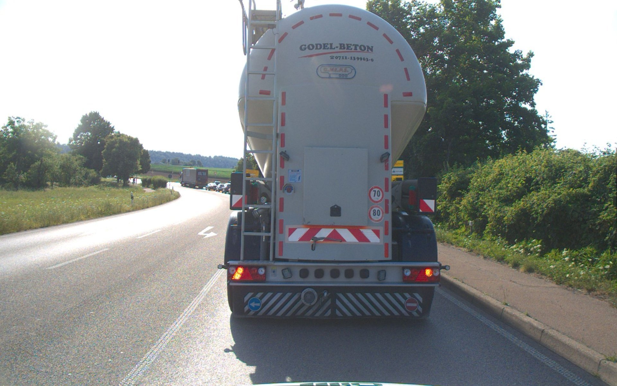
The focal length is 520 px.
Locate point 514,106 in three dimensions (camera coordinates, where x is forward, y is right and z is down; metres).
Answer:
(25.91, 10.04, -3.98)

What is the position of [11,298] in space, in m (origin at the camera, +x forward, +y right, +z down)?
(7.04, -4.10, 1.41)

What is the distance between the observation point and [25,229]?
17234mm

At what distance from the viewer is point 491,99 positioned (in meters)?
24.6

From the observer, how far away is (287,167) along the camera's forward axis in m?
6.01

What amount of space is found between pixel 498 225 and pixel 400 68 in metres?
7.59

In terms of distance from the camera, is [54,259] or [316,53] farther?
[54,259]

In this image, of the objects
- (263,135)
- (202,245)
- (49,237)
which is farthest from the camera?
(49,237)

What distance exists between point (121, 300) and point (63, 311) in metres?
0.82

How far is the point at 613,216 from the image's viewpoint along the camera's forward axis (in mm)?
8953

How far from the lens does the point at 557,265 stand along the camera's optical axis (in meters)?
8.10

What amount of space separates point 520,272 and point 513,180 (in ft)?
14.5

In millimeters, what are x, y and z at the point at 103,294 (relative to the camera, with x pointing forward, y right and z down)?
(7542, -3047, 1443)

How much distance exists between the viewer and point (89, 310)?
256 inches

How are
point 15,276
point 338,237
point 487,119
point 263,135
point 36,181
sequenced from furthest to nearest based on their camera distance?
point 36,181 > point 487,119 > point 15,276 > point 263,135 > point 338,237

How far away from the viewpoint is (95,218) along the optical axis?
24.3 meters

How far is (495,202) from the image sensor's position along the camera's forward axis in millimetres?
13316

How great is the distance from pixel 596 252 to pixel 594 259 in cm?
97

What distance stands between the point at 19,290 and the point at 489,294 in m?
6.77

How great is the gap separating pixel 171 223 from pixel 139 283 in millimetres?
14087

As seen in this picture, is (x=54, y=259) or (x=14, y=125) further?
(x=14, y=125)

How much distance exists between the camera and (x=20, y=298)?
7.12 meters

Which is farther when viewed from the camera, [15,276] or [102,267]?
[102,267]
